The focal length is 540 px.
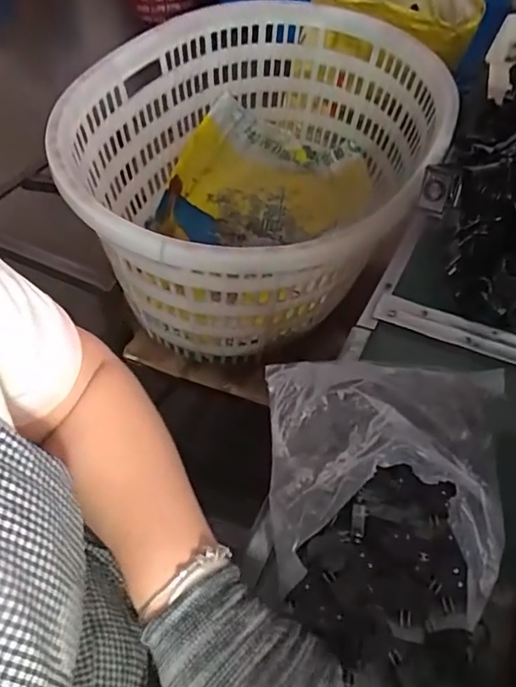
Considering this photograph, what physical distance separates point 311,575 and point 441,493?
115 mm

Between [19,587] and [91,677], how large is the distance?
152 mm

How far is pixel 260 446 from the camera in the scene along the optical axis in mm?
936

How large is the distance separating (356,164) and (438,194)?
20.77 inches

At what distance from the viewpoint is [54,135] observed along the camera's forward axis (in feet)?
2.13

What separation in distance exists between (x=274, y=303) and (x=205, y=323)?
0.11 meters

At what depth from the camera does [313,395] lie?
0.41 meters

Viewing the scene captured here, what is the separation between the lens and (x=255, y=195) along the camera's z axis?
1.09 m

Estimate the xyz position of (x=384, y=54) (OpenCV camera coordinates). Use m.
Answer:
(0.235, -0.540, 0.983)

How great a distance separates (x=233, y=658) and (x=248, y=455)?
671 millimetres

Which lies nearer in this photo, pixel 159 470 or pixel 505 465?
pixel 159 470

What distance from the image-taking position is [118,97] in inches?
31.98

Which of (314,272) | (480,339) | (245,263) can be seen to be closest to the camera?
(480,339)

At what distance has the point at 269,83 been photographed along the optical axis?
103.0 centimetres

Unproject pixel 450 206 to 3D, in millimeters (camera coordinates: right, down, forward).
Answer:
(209, -149, 576)

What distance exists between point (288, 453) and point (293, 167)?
0.88m

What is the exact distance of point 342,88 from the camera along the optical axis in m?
1.03

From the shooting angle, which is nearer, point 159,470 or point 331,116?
point 159,470

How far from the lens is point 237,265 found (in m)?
0.56

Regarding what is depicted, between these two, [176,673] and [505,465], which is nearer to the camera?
[176,673]

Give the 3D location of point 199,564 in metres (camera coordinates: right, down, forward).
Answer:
(-0.032, 0.122, 0.306)

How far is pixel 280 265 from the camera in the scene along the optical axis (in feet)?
1.85

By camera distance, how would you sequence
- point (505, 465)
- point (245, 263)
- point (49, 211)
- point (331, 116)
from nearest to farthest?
point (505, 465) < point (245, 263) < point (331, 116) < point (49, 211)
